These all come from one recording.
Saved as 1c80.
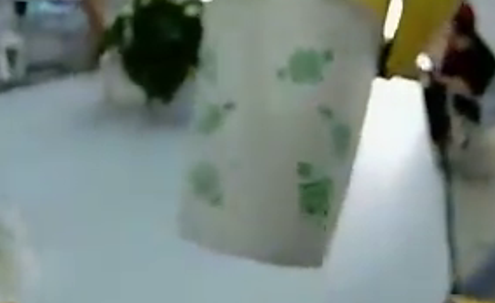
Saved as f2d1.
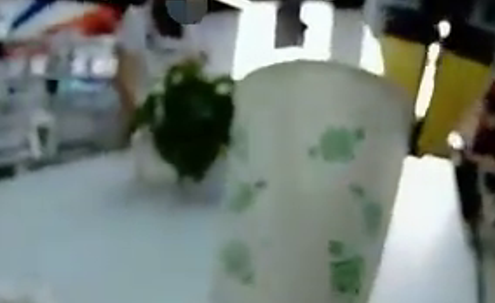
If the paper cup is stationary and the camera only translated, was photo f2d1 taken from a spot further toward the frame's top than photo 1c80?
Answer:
yes
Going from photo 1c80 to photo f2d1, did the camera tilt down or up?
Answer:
up
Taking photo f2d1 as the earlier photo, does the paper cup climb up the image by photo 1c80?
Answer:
yes
